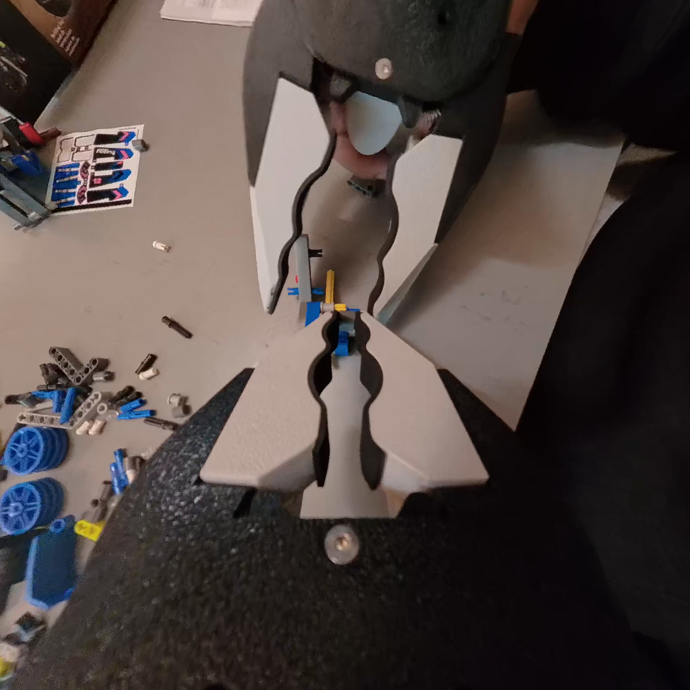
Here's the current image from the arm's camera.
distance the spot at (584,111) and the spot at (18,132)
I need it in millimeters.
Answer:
Roughly 434 mm.
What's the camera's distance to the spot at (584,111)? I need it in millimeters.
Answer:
Roughly 178 mm.
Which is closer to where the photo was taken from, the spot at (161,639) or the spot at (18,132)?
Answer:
The spot at (161,639).
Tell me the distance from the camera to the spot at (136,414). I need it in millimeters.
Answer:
Roughly 196 mm.
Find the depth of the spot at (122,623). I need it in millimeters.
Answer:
Roughly 41 mm.
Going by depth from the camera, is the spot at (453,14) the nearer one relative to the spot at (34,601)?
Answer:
Yes.
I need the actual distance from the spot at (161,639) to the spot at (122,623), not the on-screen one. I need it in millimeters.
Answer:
Roughly 7 mm.
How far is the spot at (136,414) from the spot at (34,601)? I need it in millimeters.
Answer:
Roughly 106 mm.
